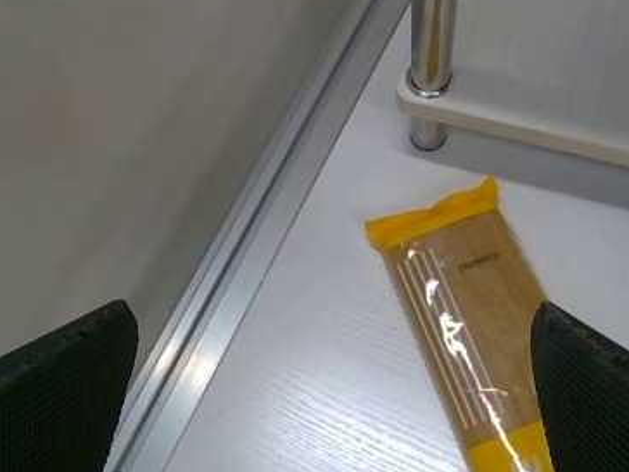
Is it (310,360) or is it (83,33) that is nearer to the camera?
(83,33)

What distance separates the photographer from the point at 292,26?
0.503 m

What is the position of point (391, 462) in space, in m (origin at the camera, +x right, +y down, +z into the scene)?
(0.045, 0.133, 0.396)

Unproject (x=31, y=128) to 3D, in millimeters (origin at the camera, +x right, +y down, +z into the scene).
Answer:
(-124, -47, 305)

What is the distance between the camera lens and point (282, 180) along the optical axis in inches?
19.70

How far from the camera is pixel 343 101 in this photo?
1.712 feet

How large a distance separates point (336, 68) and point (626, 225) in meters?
0.251

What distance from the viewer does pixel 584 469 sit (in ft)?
0.339

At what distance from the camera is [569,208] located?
0.450 m

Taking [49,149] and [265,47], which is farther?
[265,47]

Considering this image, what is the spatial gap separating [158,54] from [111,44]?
4.1cm

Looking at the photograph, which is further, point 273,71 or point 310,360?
point 273,71

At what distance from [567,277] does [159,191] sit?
0.265m

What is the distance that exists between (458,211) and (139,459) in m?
0.249

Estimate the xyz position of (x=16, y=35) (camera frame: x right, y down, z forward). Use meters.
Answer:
(-0.119, -0.080, 0.277)

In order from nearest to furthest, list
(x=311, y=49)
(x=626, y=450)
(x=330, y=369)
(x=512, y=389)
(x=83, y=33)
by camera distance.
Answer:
(x=626, y=450), (x=83, y=33), (x=512, y=389), (x=330, y=369), (x=311, y=49)

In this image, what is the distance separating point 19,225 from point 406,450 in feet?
0.800

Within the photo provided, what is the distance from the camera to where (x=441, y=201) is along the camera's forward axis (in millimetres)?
436

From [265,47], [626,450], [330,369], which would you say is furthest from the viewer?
[265,47]

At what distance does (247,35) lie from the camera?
449 mm

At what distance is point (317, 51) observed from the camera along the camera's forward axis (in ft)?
1.813

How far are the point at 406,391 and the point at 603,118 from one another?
20.3 centimetres

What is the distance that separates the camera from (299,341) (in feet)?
1.424
